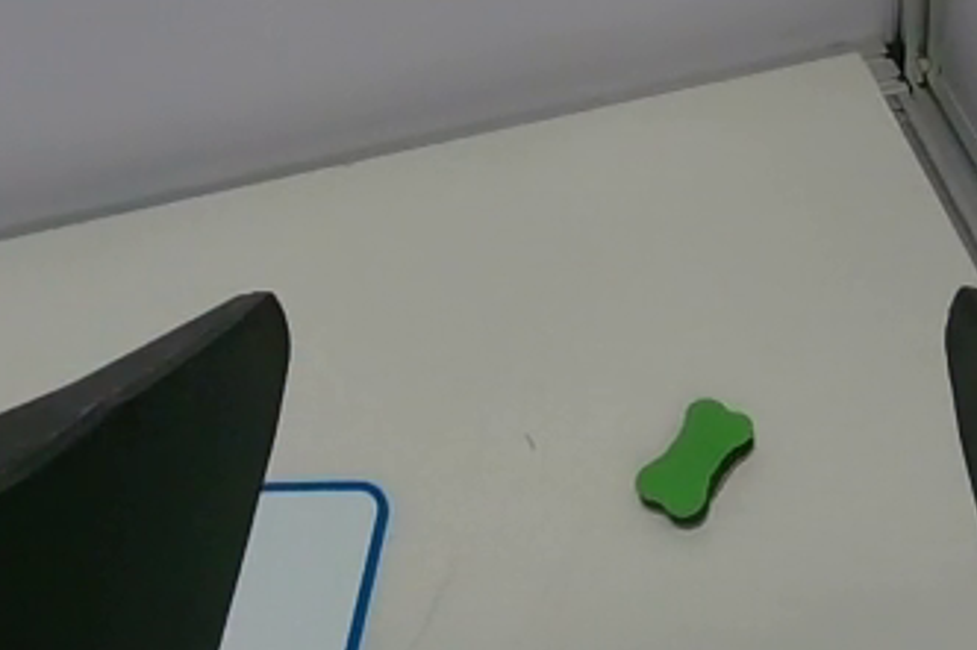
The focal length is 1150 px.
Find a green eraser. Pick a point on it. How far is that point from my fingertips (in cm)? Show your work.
Where the fingertips would meet: at (610, 319), depth ≈ 14.9 cm
Green eraser: at (681, 483), depth ≈ 62.9 cm
Forward = object depth − fingertip depth = 62.9 − 14.9 = 48.0 cm
Right of the fingertips ≈ 3.4 cm
Down from the fingertips ≈ 14.7 cm
Straight-line distance = √(forward² + right² + down²) = √(48.0² + 3.4² + 14.7²) = 50.3 cm
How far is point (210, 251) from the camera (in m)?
0.838
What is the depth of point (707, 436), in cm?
64.7
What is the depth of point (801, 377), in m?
0.682
